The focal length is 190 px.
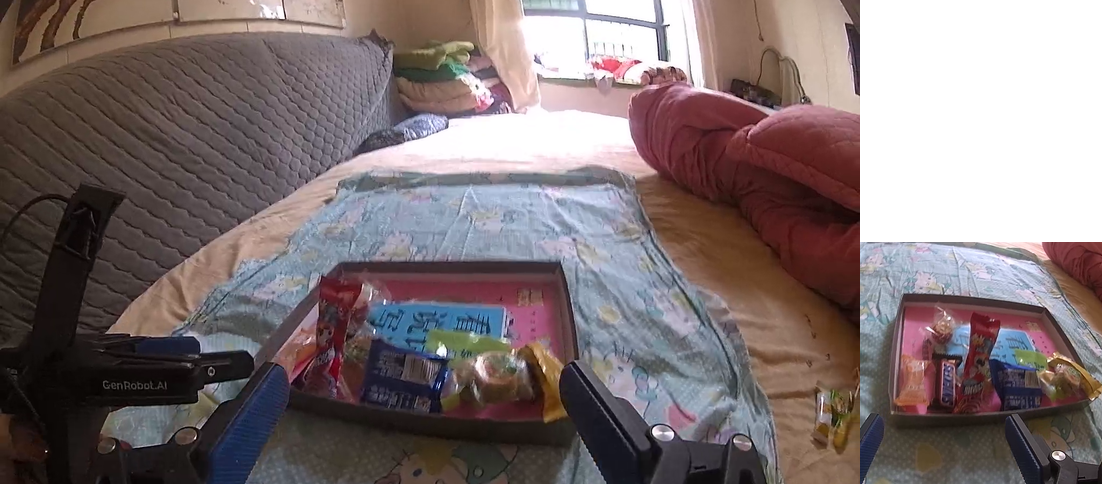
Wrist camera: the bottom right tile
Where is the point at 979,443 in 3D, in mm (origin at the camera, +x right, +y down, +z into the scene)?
(0, 92, 208)

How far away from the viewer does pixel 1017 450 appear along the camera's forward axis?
9.8 cm

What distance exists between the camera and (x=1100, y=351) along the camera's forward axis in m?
0.427

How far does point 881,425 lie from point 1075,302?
64.9 cm

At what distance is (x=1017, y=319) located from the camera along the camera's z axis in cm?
38.7

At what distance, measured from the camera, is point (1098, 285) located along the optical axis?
696 mm

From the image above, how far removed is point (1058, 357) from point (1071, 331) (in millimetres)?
157

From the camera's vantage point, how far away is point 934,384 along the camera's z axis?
235 millimetres

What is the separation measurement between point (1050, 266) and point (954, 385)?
2.508 feet

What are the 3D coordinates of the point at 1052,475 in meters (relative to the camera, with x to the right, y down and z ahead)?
(0.033, 0.048, 0.070)

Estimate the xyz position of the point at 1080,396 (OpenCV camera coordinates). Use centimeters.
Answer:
(15.7, 4.9, 27.1)

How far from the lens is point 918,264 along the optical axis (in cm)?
43.6

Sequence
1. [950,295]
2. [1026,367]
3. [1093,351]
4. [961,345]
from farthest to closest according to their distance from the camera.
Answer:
[1093,351] → [950,295] → [961,345] → [1026,367]

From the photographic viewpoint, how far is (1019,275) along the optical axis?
1.818ft

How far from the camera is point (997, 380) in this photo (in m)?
0.241

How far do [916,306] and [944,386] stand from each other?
0.179 meters

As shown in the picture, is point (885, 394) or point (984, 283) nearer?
point (885, 394)

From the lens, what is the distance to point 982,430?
0.221 m

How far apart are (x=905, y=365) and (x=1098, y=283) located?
852 millimetres

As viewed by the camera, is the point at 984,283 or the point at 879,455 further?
the point at 984,283

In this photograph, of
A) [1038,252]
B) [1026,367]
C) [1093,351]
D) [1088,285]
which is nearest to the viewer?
[1026,367]

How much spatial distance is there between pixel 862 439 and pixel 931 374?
168 millimetres

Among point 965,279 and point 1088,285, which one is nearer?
point 965,279
